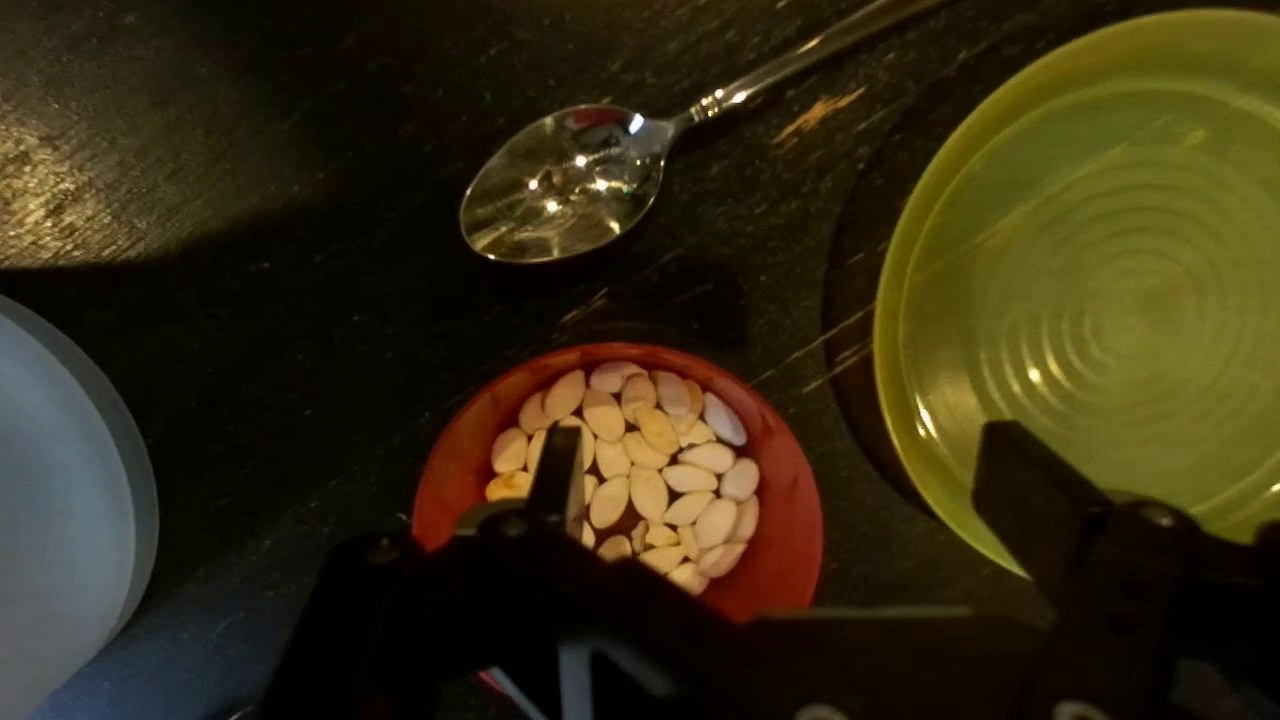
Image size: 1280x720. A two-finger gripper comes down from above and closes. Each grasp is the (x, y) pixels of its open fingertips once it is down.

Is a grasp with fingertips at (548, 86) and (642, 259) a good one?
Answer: Yes

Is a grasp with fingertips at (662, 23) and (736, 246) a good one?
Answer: No

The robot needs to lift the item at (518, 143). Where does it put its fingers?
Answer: [[550, 80], [643, 263]]

